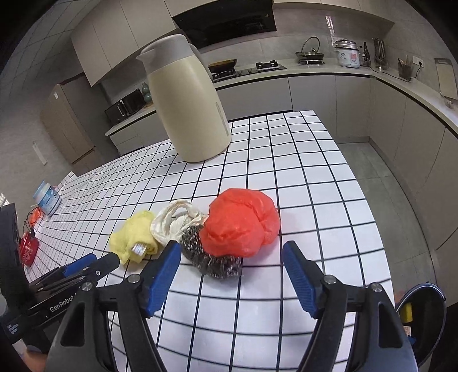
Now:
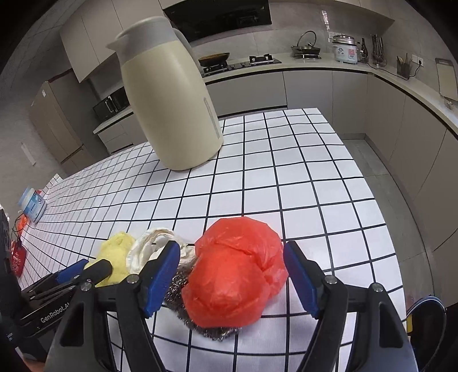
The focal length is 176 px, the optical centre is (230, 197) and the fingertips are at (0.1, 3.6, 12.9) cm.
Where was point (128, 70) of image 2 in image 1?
[154, 79]
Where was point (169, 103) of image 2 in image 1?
[188, 106]
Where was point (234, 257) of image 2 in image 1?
[239, 208]
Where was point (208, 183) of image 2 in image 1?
[219, 171]
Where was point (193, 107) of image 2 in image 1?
[207, 109]
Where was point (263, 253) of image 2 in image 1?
[260, 208]
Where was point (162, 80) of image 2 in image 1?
[182, 88]
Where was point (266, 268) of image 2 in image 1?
[263, 219]
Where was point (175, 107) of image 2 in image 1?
[193, 109]
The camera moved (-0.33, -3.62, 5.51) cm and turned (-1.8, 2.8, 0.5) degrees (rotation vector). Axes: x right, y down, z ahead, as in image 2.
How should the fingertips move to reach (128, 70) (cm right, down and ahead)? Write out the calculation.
Match in image 1: (154, 79)
Lens distortion: too large to triangulate
Estimated depth ≈ 16.2 cm
Right of the camera ≈ -13.9 cm
Down from the camera ≈ -17.3 cm
From the fingertips = (right, down, depth) - fingertips = (-13.9, -17.3, 16.2) - (0.1, 3.6, 12.9) = (-14.0, -20.9, 3.3) cm
Is that point where the fingertips would close? no
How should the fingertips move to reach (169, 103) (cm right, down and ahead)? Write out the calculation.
Match in image 1: (188, 106)
Lens distortion: too large to triangulate
Estimated depth ≈ 20.6 cm
Right of the camera ≈ -8.3 cm
Down from the camera ≈ -12.8 cm
From the fingertips = (right, down, depth) - fingertips = (-8.3, -12.8, 20.6) - (0.1, 3.6, 12.9) = (-8.4, -16.4, 7.7) cm
Is that point where the fingertips would close? no
